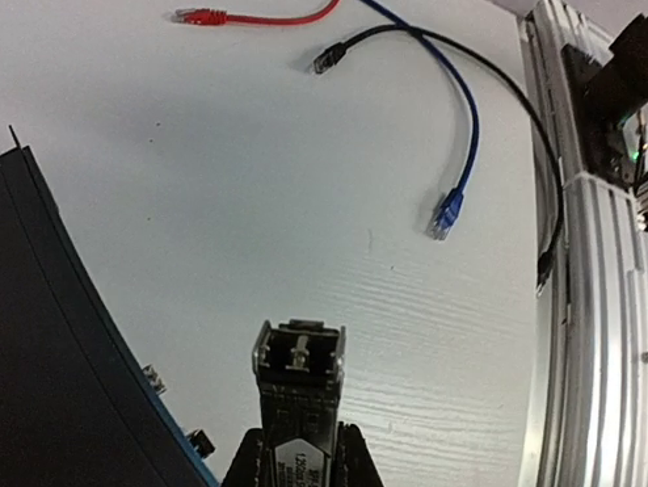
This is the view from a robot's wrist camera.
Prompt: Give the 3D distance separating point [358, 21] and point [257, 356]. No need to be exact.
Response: around 39 centimeters

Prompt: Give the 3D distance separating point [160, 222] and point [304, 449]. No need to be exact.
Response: around 22 centimeters

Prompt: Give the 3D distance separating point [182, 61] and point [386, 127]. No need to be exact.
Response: around 17 centimeters

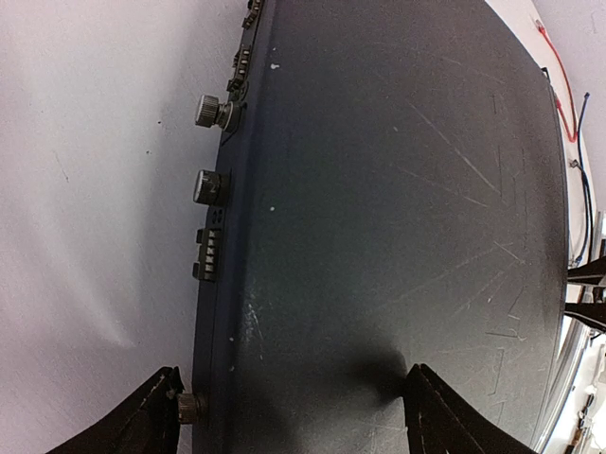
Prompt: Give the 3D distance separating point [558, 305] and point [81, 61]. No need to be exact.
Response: around 33 centimeters

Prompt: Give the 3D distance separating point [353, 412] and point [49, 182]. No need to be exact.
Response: around 12 centimeters

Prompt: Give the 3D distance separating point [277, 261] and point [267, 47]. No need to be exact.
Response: around 6 centimeters

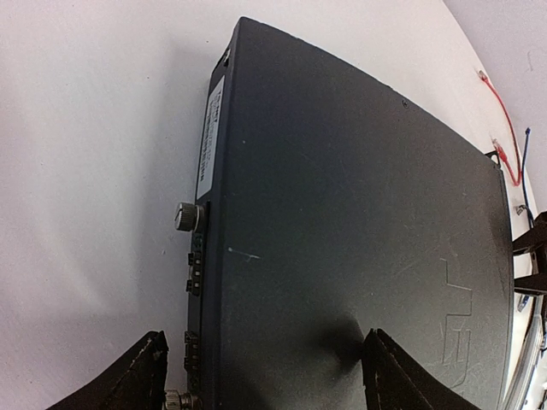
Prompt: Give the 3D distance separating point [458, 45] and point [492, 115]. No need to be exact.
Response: around 14 centimeters

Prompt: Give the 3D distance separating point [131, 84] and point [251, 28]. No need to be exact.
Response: around 6 centimeters

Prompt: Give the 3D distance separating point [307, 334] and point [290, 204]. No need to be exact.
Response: around 4 centimeters

